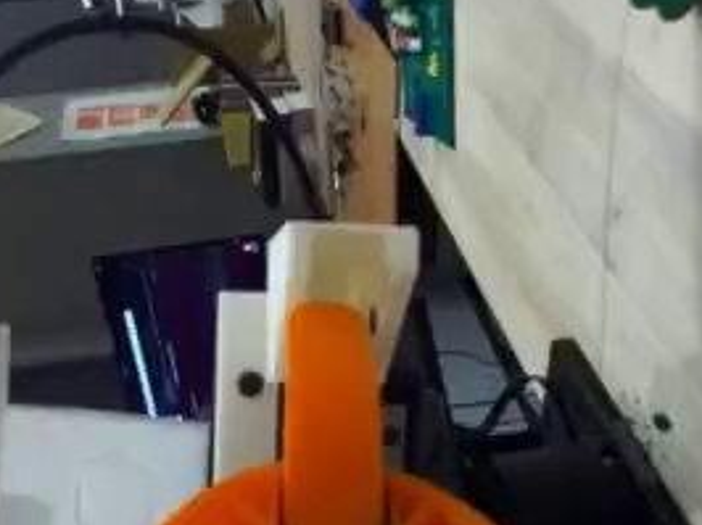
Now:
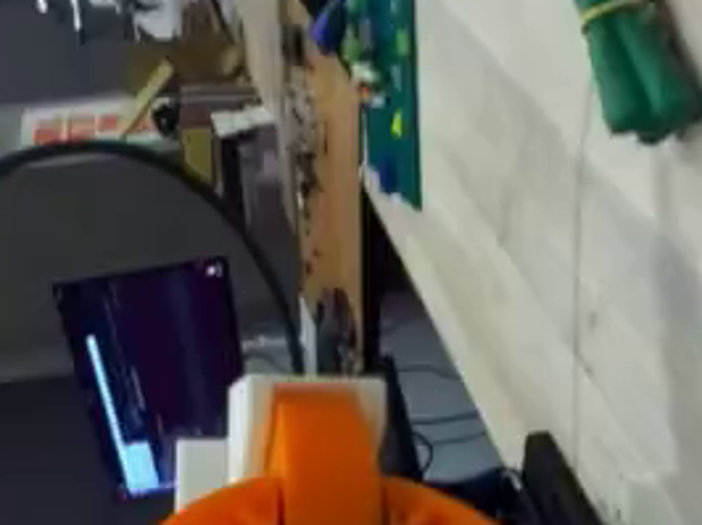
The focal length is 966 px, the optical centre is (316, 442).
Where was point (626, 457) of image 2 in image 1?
[647, 347]
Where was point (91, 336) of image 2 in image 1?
[128, 310]
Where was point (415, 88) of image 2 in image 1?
[451, 27]
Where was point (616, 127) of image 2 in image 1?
[637, 3]
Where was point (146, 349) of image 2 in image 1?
[183, 326]
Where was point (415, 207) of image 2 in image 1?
[449, 145]
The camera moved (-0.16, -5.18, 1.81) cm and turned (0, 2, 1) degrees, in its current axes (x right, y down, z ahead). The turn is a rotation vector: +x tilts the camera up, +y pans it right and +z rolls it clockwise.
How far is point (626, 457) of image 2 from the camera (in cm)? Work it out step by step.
Same point in image 1: (647, 347)
Lens distortion: small
Without the rotation = (647, 347) rotated by (0, -2, -1) degrees = (608, 343)
Shift in y = 343 − 457 = -114 px
Pixels from centre = 343 − 442 = -99 px
Depth = (focal length × move down − pixels from centre × move ahead) ÷ shift = (966 × (-5.18) − (-99) × 1.81) ÷ (-114) = (-5003.88 − (-179.19)) ÷ (-114) = -4824.69 ÷ (-114) = 42.3 cm
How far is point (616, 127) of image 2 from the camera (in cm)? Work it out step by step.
Same point in image 1: (637, 3)
Lens distortion: small
Without the rotation = (637, 3) rotated by (0, -2, -1) degrees = (592, 3)
Shift in y = 3 − 127 = -124 px
Pixels from centre = 3 − 442 = -439 px
Depth = (focal length × move down − pixels from centre × move ahead) ÷ shift = (966 × (-5.18) − (-439) × 1.81) ÷ (-124) = (-5003.88 − (-794.59)) ÷ (-124) = -4209.29 ÷ (-124) = 33.9 cm
